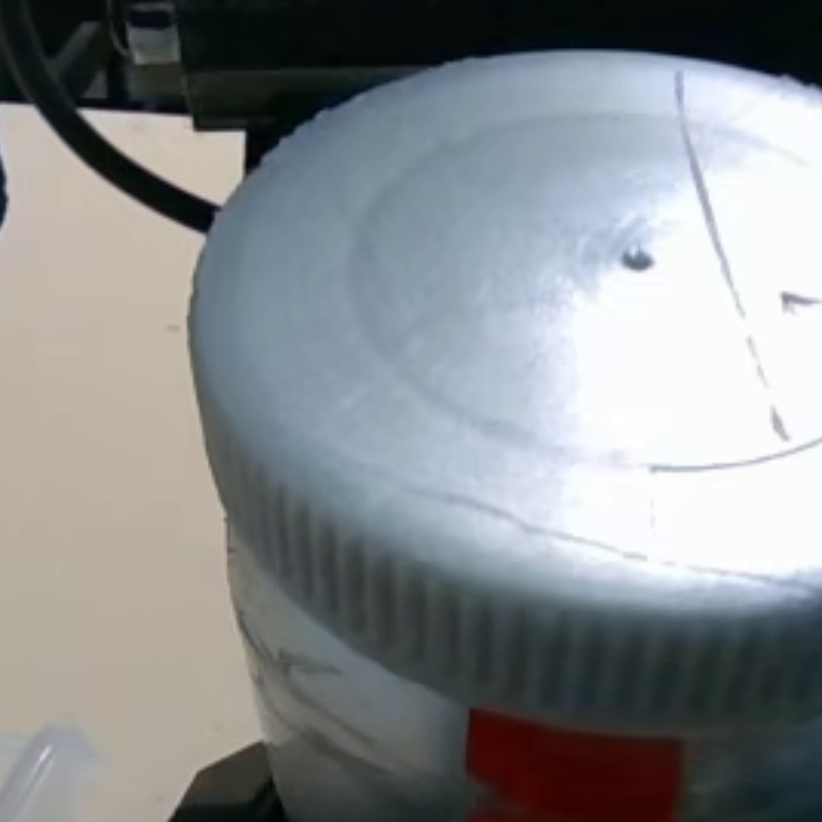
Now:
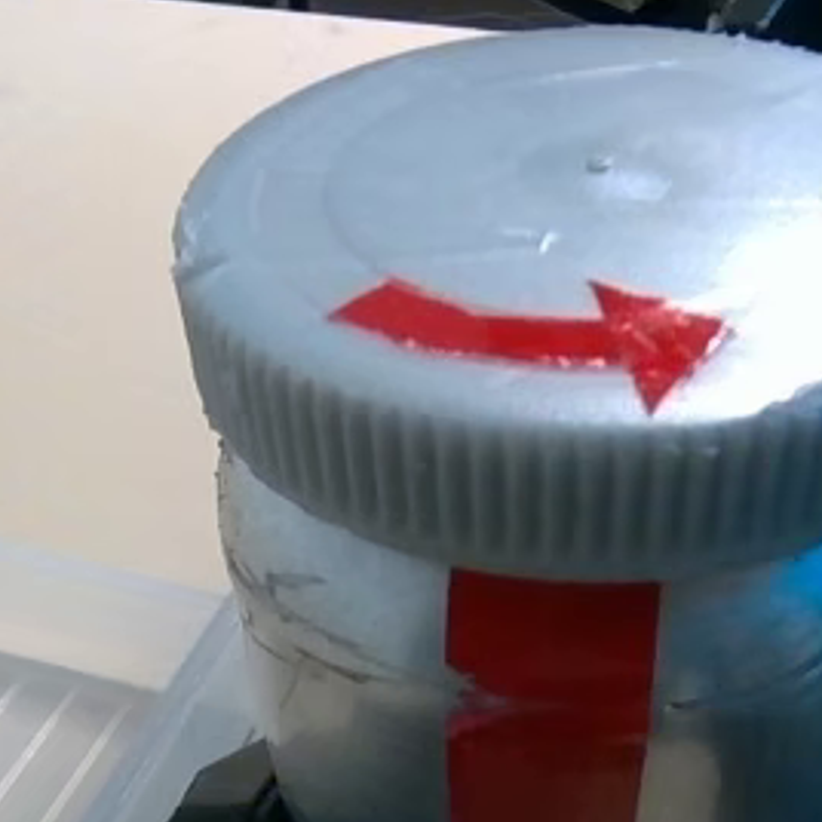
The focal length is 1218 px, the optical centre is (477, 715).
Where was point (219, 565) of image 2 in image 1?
[28, 698]
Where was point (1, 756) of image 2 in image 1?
out of view
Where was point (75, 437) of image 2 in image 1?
out of view
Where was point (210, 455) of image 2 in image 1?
[16, 581]
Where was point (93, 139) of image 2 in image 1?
out of view
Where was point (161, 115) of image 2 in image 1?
out of view
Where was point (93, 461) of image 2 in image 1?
out of view
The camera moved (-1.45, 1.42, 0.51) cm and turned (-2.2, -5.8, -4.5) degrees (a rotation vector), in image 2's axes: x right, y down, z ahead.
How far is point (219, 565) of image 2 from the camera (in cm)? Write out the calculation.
In image 1: (28, 698)
Lens distortion: small
Corrected for the turn = (28, 698) rotated by (2.2, 5.8, 4.5) degrees = (167, 623)
Parallax in y = 623 - 565 = 58 px
Pixels from centre = 623 - 715 = -92 px
Depth = (focal length · move down - pixels from centre · move ahead) / parallax = (1218 · 1.42 - (-92) · 0.51) / 58 = (1729.56 - (-46.92)) / 58 = 1776.48 / 58 = 30.6 cm
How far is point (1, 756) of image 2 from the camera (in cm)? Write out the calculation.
In image 1: out of view, so can't triangulate
Depth by eye ≈ 25.1 cm
